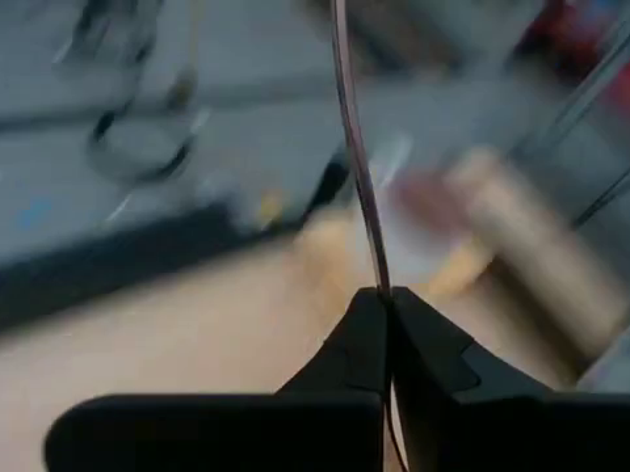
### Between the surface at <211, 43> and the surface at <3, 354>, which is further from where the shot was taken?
The surface at <211, 43>.

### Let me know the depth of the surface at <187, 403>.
Approximately 3.6 cm.

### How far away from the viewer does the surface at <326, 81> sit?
Approximately 214.9 cm.

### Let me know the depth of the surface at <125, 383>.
Approximately 32.8 cm.

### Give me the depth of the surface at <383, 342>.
Approximately 7.5 cm.

